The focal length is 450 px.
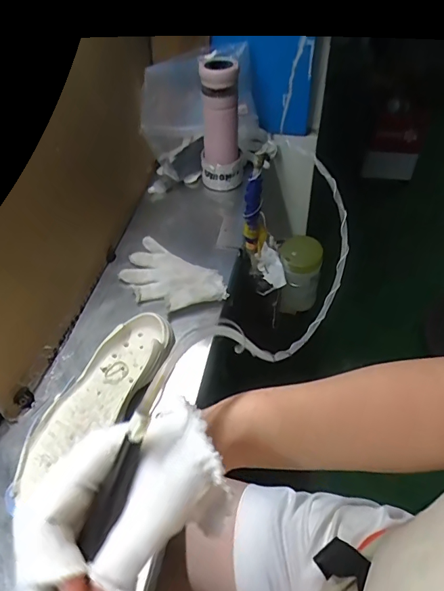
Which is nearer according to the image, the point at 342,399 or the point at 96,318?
the point at 342,399

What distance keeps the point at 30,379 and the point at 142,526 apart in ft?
1.39

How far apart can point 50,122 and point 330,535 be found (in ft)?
2.24

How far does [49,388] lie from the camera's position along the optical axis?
60.1cm

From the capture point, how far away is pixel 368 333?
1.77 m

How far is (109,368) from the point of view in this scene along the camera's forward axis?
596 mm

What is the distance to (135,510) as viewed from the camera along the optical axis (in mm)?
225

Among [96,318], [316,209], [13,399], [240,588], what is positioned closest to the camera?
[240,588]

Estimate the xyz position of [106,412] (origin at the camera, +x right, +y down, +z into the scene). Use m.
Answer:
(-0.143, 0.146, 0.553)

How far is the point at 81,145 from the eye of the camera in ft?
2.35

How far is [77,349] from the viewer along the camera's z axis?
2.118 ft

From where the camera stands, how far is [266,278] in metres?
0.83

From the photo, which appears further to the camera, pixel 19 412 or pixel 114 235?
pixel 114 235

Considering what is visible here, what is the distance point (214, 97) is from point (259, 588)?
73.7 centimetres

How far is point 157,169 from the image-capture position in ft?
2.99

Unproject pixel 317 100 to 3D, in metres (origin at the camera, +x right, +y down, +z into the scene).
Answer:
(0.212, -0.433, 0.989)

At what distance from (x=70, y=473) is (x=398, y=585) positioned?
0.19m

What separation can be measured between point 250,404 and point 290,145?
86.5cm

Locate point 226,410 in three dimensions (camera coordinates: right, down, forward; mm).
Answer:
(3, 71, 274)

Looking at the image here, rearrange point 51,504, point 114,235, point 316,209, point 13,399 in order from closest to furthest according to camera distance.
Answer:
1. point 51,504
2. point 13,399
3. point 114,235
4. point 316,209

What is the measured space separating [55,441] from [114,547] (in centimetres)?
35.3

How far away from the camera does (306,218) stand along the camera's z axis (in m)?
1.20
